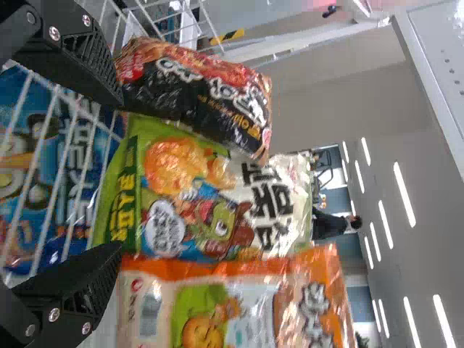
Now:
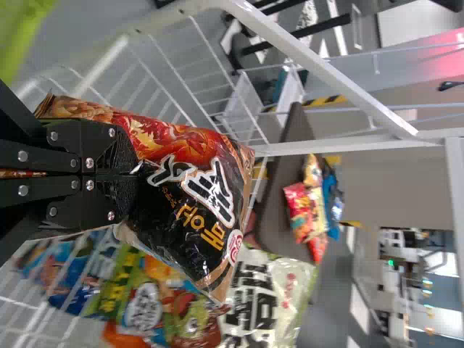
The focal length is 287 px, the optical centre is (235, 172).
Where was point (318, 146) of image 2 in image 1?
[281, 45]
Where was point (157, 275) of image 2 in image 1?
[167, 190]
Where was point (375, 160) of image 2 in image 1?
[281, 90]
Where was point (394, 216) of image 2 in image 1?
[300, 140]
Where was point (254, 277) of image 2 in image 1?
[262, 173]
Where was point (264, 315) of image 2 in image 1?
[283, 203]
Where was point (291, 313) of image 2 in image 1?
[302, 197]
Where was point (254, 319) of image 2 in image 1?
[276, 208]
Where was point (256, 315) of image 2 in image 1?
[276, 204]
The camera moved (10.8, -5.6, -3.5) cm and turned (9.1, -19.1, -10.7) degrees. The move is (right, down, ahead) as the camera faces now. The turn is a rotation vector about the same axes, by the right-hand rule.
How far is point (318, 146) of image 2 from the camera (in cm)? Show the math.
In image 1: (281, 45)
Lens distortion: small
Without the rotation = (281, 45) rotated by (-9.1, 19.1, 10.7) degrees = (404, 105)
Disparity in x = 404 − 318 = 86 px
Pixels from centre = 404 − 235 = 169 px
Depth = (focal length × move right − pixels from centre × move ahead) ÷ disparity = (287 × 10.8 − 169 × (-3.5)) ÷ 86 = (3099.6 − (-591.5)) ÷ 86 = 3691.1 ÷ 86 = 42.9 cm
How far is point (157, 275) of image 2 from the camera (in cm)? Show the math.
In image 1: (167, 190)
Lens distortion: small
Without the rotation = (167, 190) rotated by (-9.1, 19.1, 10.7) degrees = (257, 232)
Disparity in x = 257 − 157 = 100 px
Pixels from centre = 257 − 235 = 22 px
Depth = (focal length × move right − pixels from centre × move ahead) ÷ disparity = (287 × 10.8 − 22 × (-3.5)) ÷ 100 = (3099.6 − (-77)) ÷ 100 = 3176.6 ÷ 100 = 31.8 cm
